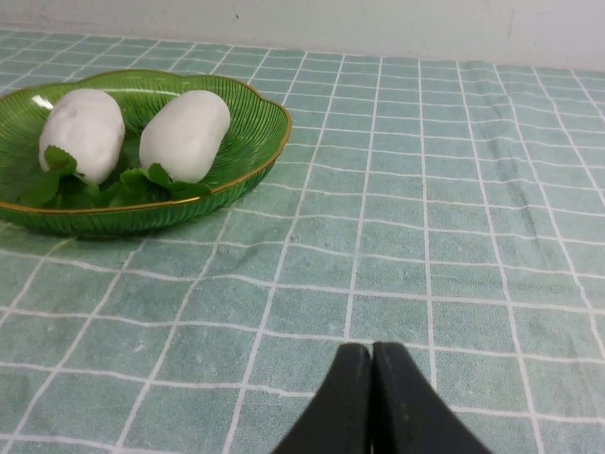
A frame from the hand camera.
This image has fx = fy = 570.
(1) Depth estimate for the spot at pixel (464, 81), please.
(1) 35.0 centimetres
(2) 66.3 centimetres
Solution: 2
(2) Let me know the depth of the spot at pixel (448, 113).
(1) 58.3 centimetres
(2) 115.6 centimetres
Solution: 1
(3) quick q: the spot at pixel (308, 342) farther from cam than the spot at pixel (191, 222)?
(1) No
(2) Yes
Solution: 1
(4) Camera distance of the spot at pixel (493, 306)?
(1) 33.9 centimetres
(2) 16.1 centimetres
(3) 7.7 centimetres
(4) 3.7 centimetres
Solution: 1
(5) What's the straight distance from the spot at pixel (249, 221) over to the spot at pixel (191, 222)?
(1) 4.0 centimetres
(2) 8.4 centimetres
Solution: 1
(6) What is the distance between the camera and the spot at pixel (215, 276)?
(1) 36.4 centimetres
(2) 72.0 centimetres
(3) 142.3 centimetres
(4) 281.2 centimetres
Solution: 1
